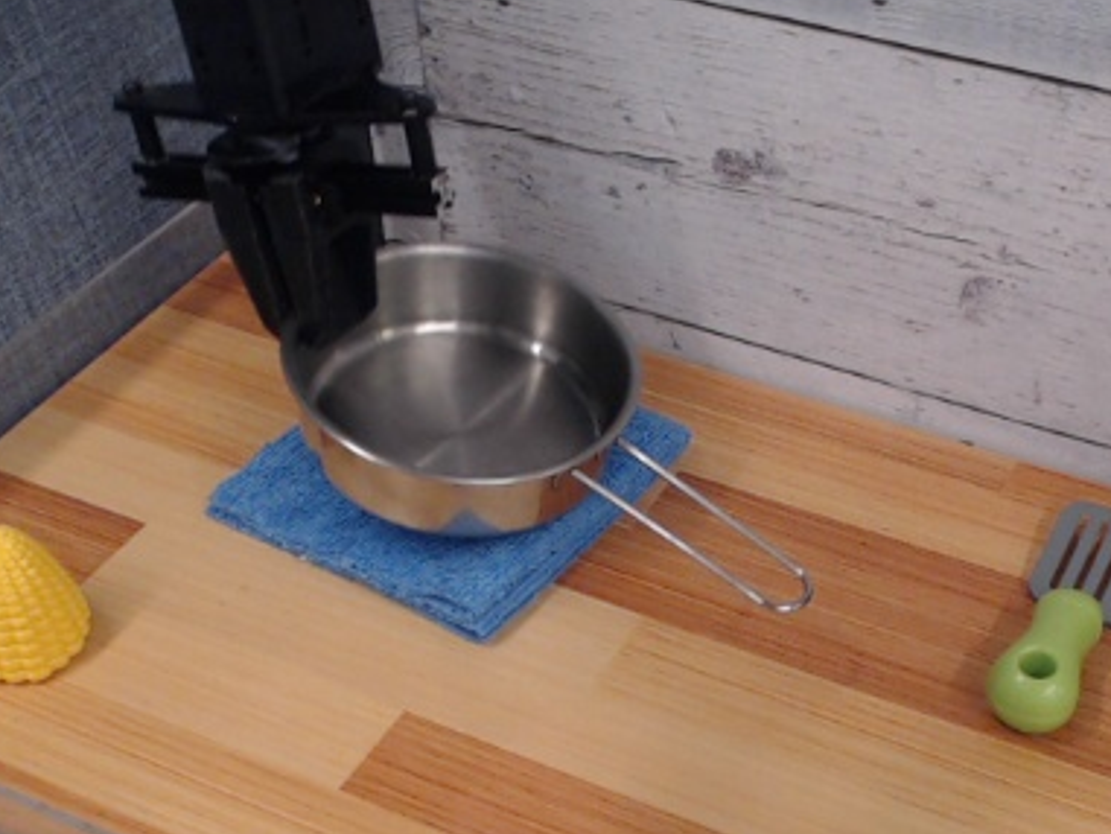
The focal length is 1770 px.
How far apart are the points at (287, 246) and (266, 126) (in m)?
0.042
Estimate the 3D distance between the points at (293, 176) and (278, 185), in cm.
0.5
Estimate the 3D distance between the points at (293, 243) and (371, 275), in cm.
3.0
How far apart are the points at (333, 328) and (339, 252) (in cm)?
2.3
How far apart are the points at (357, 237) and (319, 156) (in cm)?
3.2
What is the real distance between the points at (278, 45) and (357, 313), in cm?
7.7
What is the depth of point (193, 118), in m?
0.469
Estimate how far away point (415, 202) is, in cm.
46.0
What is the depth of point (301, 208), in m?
0.465
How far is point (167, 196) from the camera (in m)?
0.497
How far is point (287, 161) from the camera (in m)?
0.481
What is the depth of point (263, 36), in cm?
44.4
